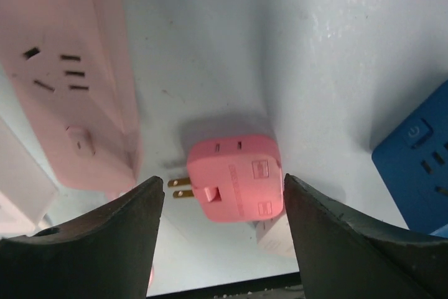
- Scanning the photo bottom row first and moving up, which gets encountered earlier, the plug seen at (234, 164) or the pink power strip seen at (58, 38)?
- The plug.
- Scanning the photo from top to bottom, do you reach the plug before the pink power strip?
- No.
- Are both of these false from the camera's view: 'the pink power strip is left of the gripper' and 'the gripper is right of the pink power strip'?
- No.
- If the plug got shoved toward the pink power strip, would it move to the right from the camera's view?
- No.
